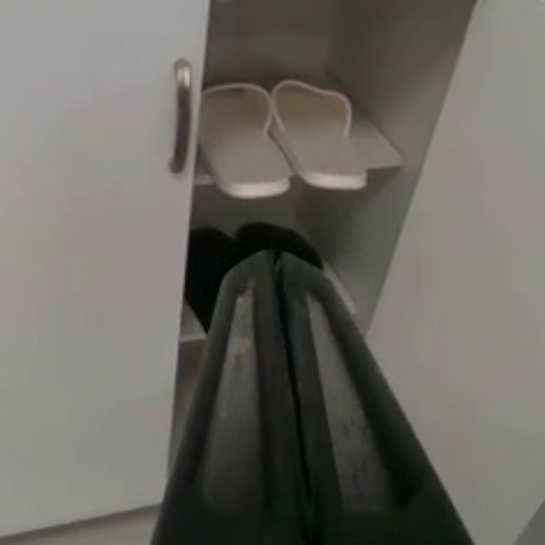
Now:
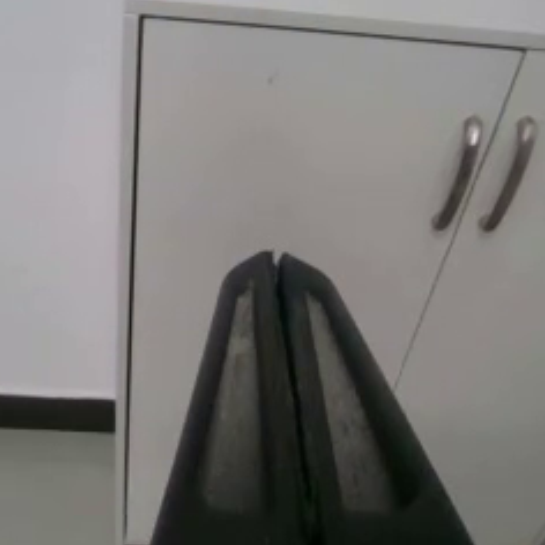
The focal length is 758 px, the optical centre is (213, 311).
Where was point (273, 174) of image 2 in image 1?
[0, 142]
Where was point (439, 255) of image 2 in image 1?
[186, 195]
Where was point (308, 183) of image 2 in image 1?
[38, 147]
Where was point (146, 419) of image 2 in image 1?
out of view
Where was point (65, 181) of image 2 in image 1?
out of view
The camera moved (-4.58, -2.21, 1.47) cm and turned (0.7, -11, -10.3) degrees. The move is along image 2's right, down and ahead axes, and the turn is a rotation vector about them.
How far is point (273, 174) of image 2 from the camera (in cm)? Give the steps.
In image 1: (0, 142)
Lens distortion: small
With the camera's turn undone = (0, 142) rotated by (-0.7, 11, 10.3) degrees = (182, 135)
Parallax in x = 182 − 273 = -91 px
Pixels from centre = 182 − 213 = -31 px
Depth = (focal length × move right − pixels from centre × move ahead) / parallax = (758 × (-4.58) − (-31) × 1.47) / (-91) = (-3471.64 − (-45.57)) / (-91) = -3426.07 / (-91) = 37.6 cm
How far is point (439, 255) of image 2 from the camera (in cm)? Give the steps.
In image 1: (186, 195)
Lens distortion: small
With the camera's turn undone = (186, 195) rotated by (-0.7, 11, 10.3) degrees = (352, 213)
Parallax in x = 352 − 439 = -87 px
Pixels from centre = 352 − 213 = 139 px
Depth = (focal length × move right − pixels from centre × move ahead) / parallax = (758 × (-4.58) − 139 × 1.47) / (-87) = (-3471.64 − 204.33) / (-87) = -3675.97 / (-87) = 42.3 cm
